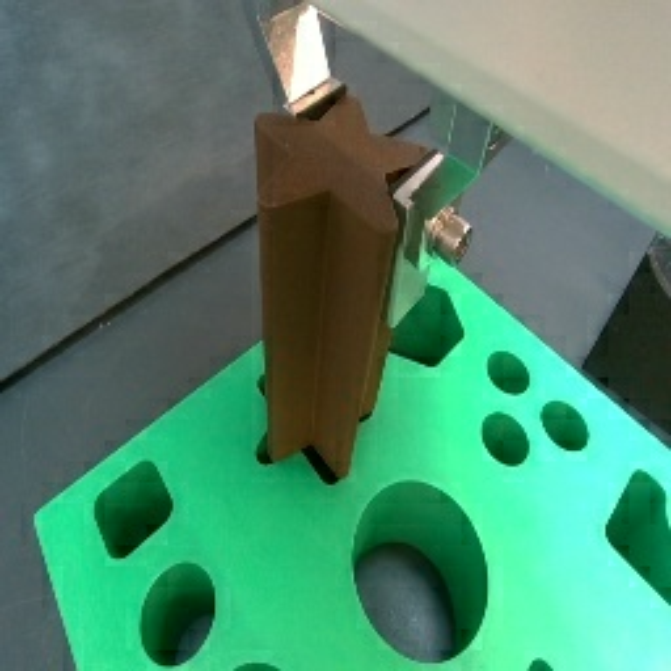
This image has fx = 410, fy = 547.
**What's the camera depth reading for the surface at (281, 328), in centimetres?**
13.3 centimetres

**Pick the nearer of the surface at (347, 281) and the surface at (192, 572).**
the surface at (347, 281)

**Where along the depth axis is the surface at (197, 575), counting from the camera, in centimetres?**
16.5 centimetres

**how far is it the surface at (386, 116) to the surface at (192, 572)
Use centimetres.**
39.5 centimetres

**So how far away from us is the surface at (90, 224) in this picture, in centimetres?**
28.2 centimetres

